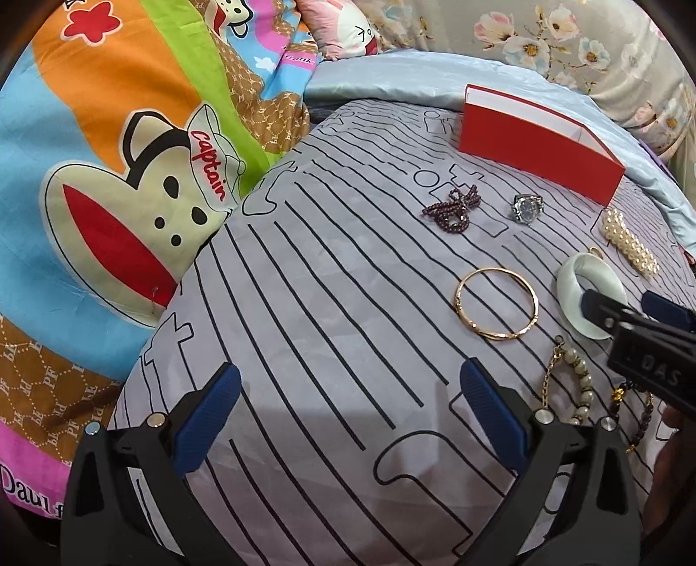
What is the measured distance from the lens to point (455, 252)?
18.4 cm

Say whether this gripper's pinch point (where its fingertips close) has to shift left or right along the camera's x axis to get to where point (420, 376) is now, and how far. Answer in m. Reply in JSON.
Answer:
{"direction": "right", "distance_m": 0.039}

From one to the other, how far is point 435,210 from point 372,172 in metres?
0.081

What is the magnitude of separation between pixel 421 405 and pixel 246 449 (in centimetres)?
9.3

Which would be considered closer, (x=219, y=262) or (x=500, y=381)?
(x=500, y=381)

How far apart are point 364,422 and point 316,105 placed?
21.88 inches

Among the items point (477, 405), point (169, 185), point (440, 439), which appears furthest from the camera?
point (169, 185)

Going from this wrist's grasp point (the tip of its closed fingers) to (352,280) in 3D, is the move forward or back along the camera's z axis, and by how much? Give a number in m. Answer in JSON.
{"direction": "forward", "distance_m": 0.044}

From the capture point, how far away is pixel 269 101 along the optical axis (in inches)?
16.52

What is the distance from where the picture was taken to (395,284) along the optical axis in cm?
17.1

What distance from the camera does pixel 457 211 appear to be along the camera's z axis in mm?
206

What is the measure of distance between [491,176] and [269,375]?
0.280m

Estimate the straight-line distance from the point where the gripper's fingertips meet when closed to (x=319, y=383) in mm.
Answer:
24

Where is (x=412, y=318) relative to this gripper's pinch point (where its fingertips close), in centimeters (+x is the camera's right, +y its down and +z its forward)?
(3.9, -1.4, 2.5)

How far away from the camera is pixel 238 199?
0.938 feet

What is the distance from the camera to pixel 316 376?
13.6 cm

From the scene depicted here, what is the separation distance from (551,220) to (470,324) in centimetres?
16.4

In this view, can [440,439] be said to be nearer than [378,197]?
Yes

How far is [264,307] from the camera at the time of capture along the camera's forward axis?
0.540 feet

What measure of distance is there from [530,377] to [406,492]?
0.096 meters

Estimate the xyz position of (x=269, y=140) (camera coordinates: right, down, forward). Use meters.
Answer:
(-0.131, -0.240, 0.392)

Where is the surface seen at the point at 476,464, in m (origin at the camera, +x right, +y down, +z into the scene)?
(0.065, 0.091, 0.100)

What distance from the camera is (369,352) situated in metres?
0.144

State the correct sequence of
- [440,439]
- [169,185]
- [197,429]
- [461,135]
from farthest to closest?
1. [461,135]
2. [169,185]
3. [440,439]
4. [197,429]

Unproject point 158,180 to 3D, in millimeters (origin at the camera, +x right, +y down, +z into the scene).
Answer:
(-153, -83, 164)

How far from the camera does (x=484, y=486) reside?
3.58 inches

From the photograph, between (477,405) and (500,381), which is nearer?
(477,405)
